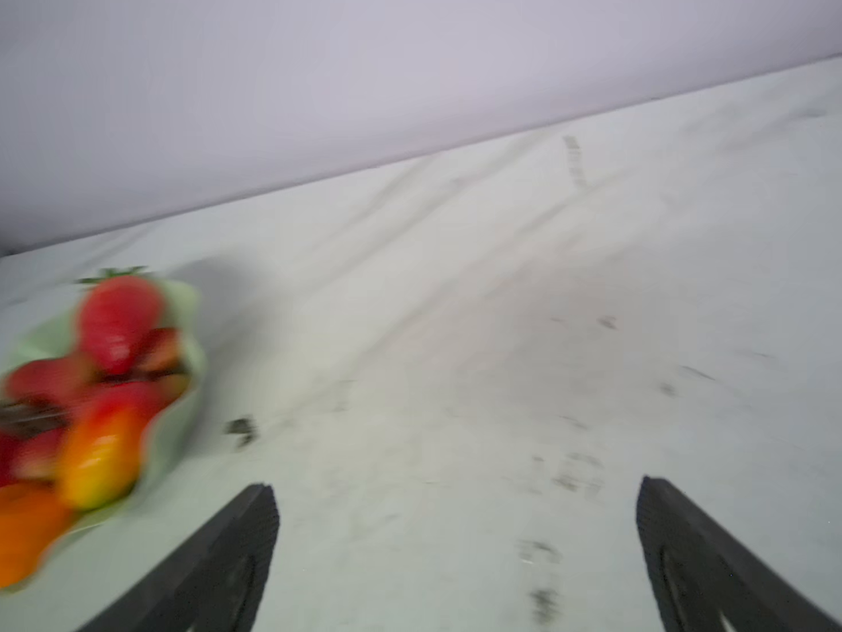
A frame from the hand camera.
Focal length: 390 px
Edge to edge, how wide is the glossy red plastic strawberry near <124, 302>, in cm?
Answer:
about 5 cm
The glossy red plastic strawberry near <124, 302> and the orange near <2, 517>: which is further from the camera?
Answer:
the glossy red plastic strawberry
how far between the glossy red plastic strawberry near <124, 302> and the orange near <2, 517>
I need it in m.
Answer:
about 0.14 m
